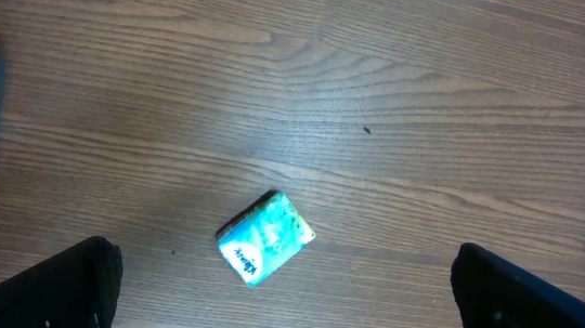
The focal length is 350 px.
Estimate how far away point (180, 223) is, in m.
0.324
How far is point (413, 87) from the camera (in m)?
0.367
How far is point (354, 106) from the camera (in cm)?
35.5
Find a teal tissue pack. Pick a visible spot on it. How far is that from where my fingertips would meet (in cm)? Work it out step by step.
Where the fingertips would meet: at (279, 258), depth: about 9.5 cm
Teal tissue pack: at (263, 239), depth: about 31.0 cm
Forward = object depth - fingertip depth = 31.0 - 9.5 = 21.5 cm
Right of the fingertips: about -1.6 cm
Down from the fingertips: about 5.9 cm
Total distance = sqrt(forward^2 + right^2 + down^2) = sqrt(21.5^2 + (-1.6)^2 + 5.9^2) = 22.4 cm
